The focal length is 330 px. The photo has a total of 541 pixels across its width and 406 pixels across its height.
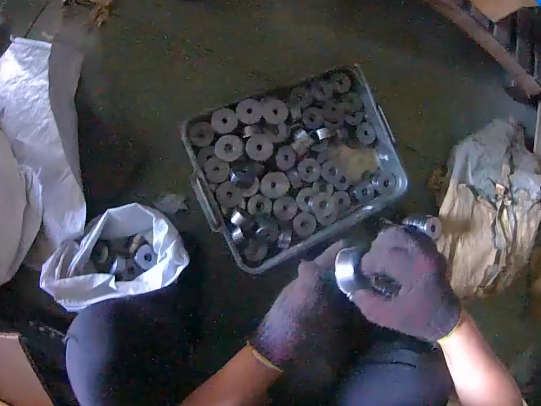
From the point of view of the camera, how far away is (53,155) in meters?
0.525

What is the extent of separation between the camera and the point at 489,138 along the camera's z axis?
76.0cm

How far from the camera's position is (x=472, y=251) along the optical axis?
0.721 m

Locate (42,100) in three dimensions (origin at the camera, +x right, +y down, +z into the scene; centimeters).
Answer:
(-50.5, -20.8, 55.5)

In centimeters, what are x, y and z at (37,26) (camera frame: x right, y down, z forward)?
(-60.5, -42.4, 57.2)

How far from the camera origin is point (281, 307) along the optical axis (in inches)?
12.60

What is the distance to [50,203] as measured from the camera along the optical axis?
0.525 meters

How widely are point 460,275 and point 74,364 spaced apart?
843mm

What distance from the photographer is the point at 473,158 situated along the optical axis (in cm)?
73.9

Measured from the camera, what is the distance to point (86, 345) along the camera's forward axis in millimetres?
278

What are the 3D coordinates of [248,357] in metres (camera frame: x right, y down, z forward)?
(-0.026, 0.165, 0.317)

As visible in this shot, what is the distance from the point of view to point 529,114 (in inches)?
32.59

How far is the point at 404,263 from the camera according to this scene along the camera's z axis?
0.926 ft
